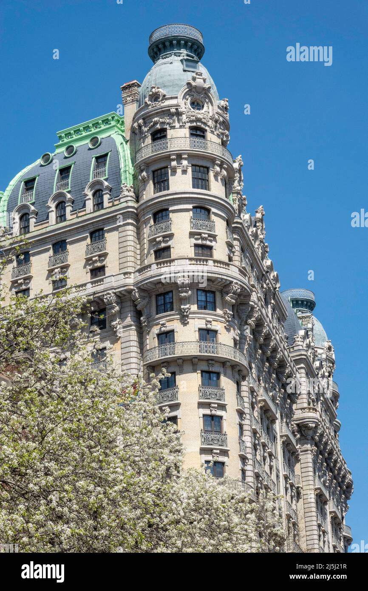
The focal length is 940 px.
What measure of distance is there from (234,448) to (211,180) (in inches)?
865

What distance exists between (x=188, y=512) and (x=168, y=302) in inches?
988

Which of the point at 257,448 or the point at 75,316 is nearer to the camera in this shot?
the point at 75,316

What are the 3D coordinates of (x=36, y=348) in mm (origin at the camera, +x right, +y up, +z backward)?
(-6036, -2169, -38500)

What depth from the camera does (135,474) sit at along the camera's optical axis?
41.0 m

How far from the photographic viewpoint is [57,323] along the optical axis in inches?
1570

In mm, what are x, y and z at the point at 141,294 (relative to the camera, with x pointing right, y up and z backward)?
(-3306, 50, -73438)

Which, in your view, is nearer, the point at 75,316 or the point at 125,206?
the point at 75,316

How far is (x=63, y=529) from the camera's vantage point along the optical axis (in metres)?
32.8

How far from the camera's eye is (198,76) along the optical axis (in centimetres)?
7875

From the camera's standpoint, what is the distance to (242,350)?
255ft

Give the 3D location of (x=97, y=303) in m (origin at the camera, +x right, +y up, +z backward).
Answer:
(-6.97, -0.64, -76.06)

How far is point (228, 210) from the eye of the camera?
7719 centimetres

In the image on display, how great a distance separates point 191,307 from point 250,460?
12.6 meters

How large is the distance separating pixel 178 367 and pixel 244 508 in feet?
56.4

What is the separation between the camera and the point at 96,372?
4259cm

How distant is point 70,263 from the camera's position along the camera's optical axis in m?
79.7

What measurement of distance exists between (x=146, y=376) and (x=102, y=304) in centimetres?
791

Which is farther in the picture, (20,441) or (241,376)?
(241,376)

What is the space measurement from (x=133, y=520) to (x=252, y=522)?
64.6 ft

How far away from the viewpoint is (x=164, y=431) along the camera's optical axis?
2153 inches
